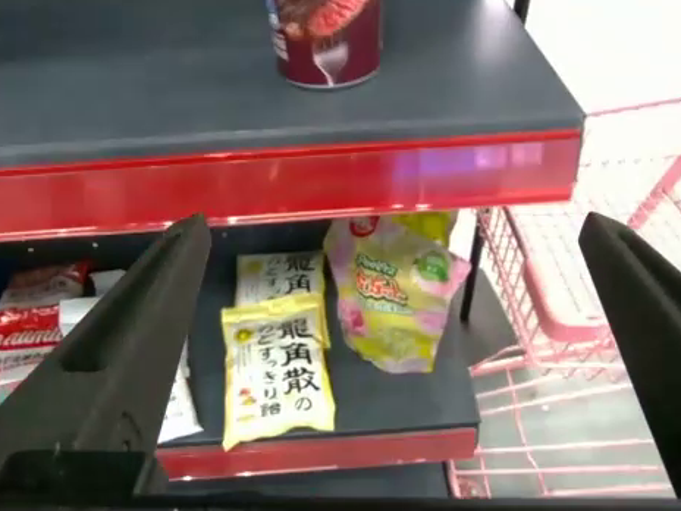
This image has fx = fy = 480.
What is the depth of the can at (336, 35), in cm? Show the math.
True size: about 6.5 cm
Endpoints: (273, 35), (380, 35)
Apparent size = 380 - 273 = 107 px
Depth = focal length * true size / apparent size = 480 * 6.5 / 107 = 29.2 cm
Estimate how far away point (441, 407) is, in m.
0.66
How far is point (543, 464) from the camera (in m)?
1.07
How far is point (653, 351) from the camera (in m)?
0.09
